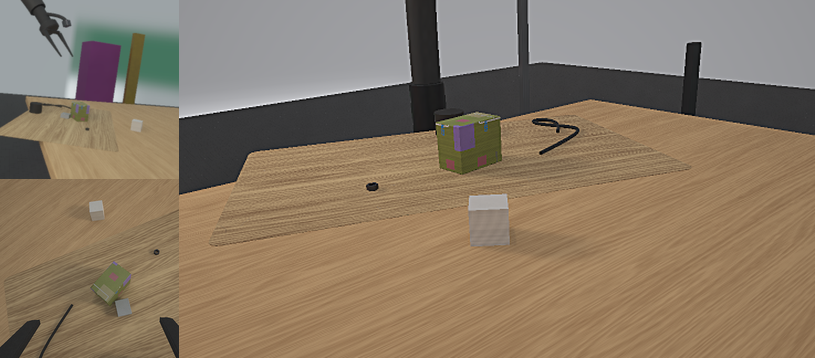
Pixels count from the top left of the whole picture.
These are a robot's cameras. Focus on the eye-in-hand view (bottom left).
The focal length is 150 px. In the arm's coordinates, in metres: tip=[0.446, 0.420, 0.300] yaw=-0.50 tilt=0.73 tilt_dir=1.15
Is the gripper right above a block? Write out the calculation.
Block: pixel (123, 307)
Spot straight below the gripper: (116, 324)
Gap right in the picture: about 0.017 m
Gap up in the picture: about 0.034 m
Picture right, in the arm's axes = (cos(yaw), sin(yaw)) = (cos(-0.50), sin(-0.50)) = (0.878, -0.479)
Picture up, in the arm's axes = (-sin(yaw), cos(yaw)) = (0.479, 0.878)
Move = gap right * picture right + gap up * picture up = 0.017 * (0.878, -0.479) + 0.034 * (0.479, 0.878) = (0.031, 0.022) m
New position = tip + move = (0.446, 0.420) + (0.031, 0.022) = (0.477, 0.442) m
Length of the move = sqrt(0.031^2 + 0.022^2) = 0.038 m
Lined up (within 0.02 m)? 0.038 >= 0.02, so no
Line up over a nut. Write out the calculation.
Nut: pixel (156, 250)
Spot straight below the gripper: (116, 324)
Gap right in the picture: about 0.110 m
Gap up in the picture: about 0.175 m
Picture right, in the arm's axes = (cos(yaw), sin(yaw)) = (cos(-0.50), sin(-0.50)) = (0.878, -0.479)
Picture up, in the arm's axes = (-sin(yaw), cos(yaw)) = (0.479, 0.878)
Move = gap right * picture right + gap up * picture up = 0.110 * (0.878, -0.479) + 0.175 * (0.479, 0.878) = (0.180, 0.101) m
New position = tip + move = (0.446, 0.420) + (0.180, 0.101) = (0.626, 0.521) m
Length of the move = sqrt(0.180^2 + 0.101^2) = 0.206 m
Already lined up (within 0.02 m)? 0.206 >= 0.02, so no
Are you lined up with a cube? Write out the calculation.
Cube: pixel (96, 210)
Spot straight below the gripper: (116, 324)
Gap right in the picture: about -0.042 m
Gap up in the picture: about 0.292 m
Picture right, in the arm's axes = (cos(yaw), sin(yaw)) = (cos(-0.50), sin(-0.50)) = (0.878, -0.479)
Picture up, in the arm's axes = (-sin(yaw), cos(yaw)) = (0.479, 0.878)
Move = gap right * picture right + gap up * picture up = -0.042 * (0.878, -0.479) + 0.292 * (0.479, 0.878) = (0.103, 0.276) m
New position = tip + move = (0.446, 0.420) + (0.103, 0.276) = (0.549, 0.696) m
Length of the move = sqrt(0.103^2 + 0.276^2) = 0.295 m
Lined up (within 0.02 m)? 0.295 >= 0.02, so no
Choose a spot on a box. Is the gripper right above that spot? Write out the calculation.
Box: pixel (111, 283)
Spot straight below the gripper: (116, 324)
Gap right in the picture: about -0.004 m
Gap up in the picture: about 0.076 m
Picture right, in the arm's axes = (cos(yaw), sin(yaw)) = (cos(-0.50), sin(-0.50)) = (0.878, -0.479)
Picture up, in the arm's axes = (-sin(yaw), cos(yaw)) = (0.479, 0.878)
Move = gap right * picture right + gap up * picture up = -0.004 * (0.878, -0.479) + 0.076 * (0.479, 0.878) = (0.033, 0.069) m
New position = tip + move = (0.446, 0.420) + (0.033, 0.069) = (0.479, 0.489) m
Length of the move = sqrt(0.033^2 + 0.069^2) = 0.076 m
Lined up (within 0.02 m)? 0.076 >= 0.02, so no
